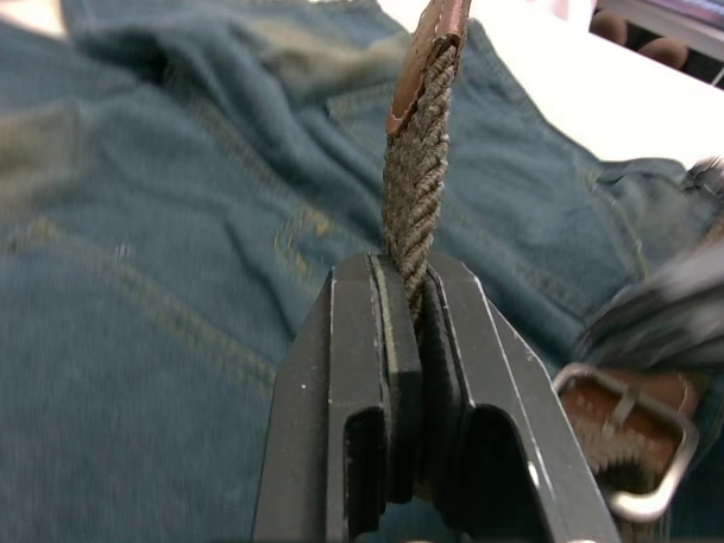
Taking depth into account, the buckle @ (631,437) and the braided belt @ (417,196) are 115 mm apart.
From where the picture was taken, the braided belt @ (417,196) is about 81 mm away.
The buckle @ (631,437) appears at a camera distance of 144 mm.
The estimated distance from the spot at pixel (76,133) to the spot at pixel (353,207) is 143 mm.
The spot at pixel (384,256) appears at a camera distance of 87 mm.
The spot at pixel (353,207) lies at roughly 245 mm from the camera.
